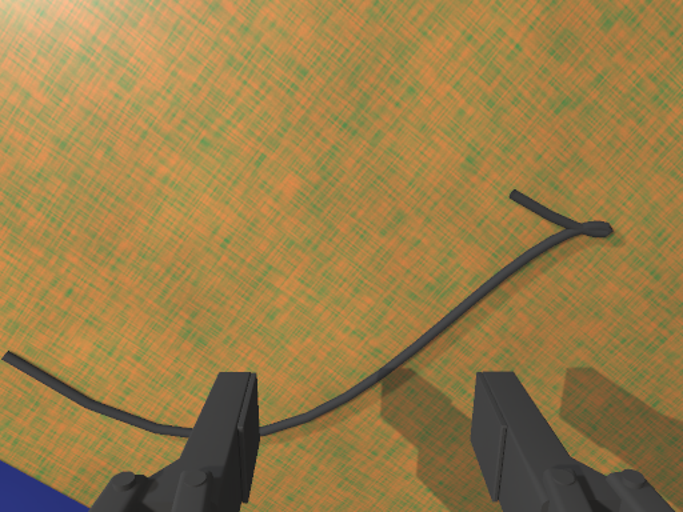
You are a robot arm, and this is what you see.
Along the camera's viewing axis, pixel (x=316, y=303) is 256 millimetres out.
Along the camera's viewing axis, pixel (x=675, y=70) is 231 millimetres out.
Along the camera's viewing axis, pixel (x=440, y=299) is 257 millimetres out.
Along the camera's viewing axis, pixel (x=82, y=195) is 238 millimetres out.
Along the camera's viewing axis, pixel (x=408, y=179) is 241 millimetres out.
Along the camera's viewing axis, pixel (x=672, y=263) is 256 millimetres out.
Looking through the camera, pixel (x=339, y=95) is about 230 millimetres away.
